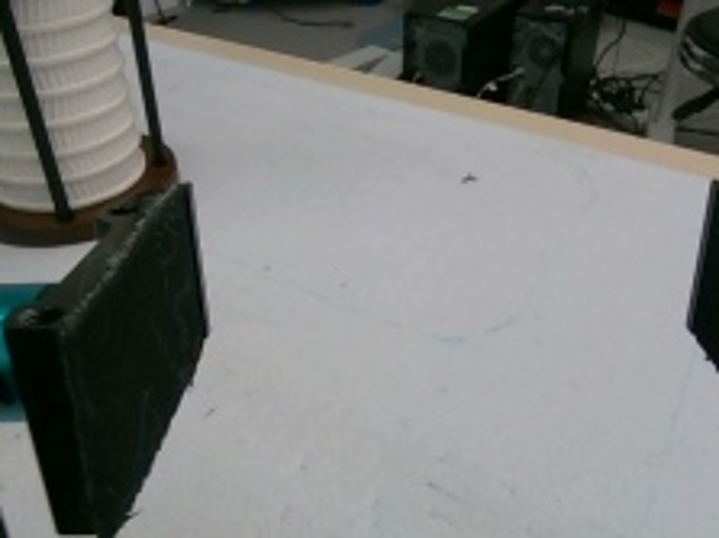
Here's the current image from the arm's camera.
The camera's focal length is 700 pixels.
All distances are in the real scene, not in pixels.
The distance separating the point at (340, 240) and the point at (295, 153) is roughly 0.10m.
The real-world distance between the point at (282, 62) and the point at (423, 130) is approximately 0.17m.
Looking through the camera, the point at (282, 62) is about 0.55m away.
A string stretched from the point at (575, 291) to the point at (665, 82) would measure 1.63m.
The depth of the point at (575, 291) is 0.31m.
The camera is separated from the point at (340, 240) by 0.34m.
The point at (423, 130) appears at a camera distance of 0.44m.
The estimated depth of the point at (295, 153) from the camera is 0.42m.
